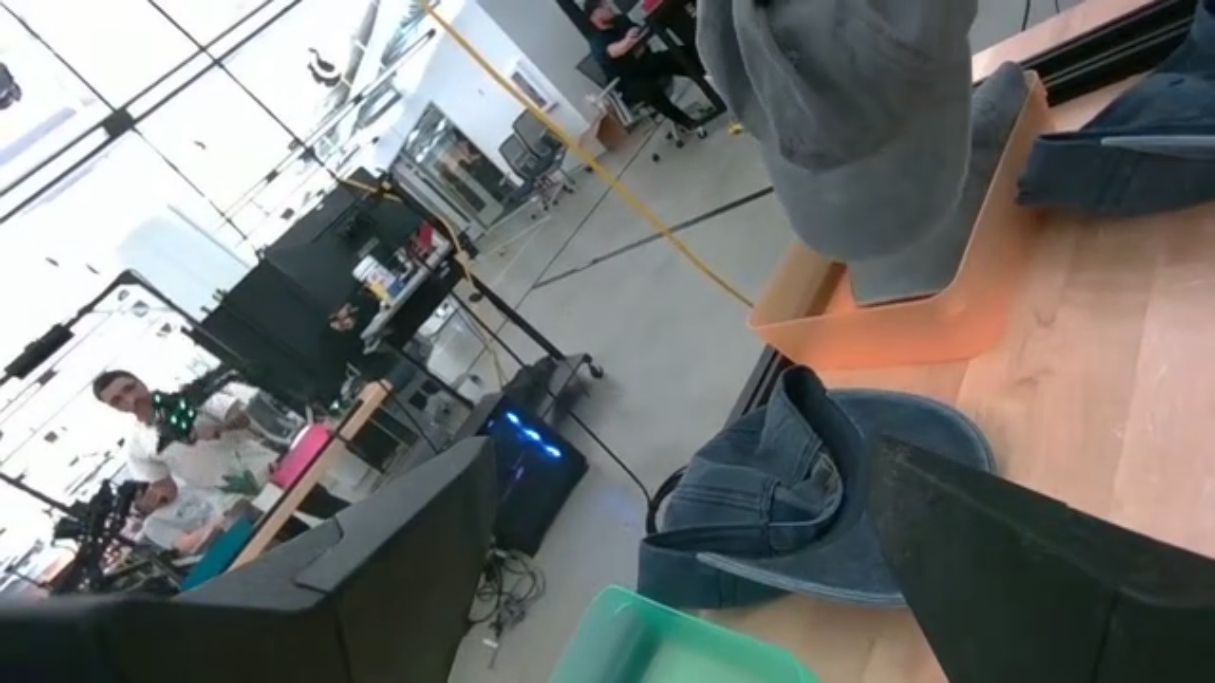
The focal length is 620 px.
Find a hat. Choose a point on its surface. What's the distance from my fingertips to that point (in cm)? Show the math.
Where the fingertips would meet: pixel (669, 455), depth: about 11.0 cm
Hat: pixel (841, 73), depth: about 34.5 cm
Ahead = object depth - fingertip depth = 34.5 - 11.0 = 23.5 cm
Right of the fingertips: about 12.0 cm
Down from the fingertips: about -17.4 cm
Total distance = sqrt(ahead^2 + right^2 + down^2) = sqrt(23.5^2 + 12.0^2 + (-17.4)^2) = 31.6 cm
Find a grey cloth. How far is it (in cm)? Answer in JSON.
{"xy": [904, 276], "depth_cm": 44.7}
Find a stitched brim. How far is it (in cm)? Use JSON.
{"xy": [838, 570], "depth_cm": 34.3}
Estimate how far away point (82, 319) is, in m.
2.608
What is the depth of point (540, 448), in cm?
255.4
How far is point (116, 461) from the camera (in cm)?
262.8
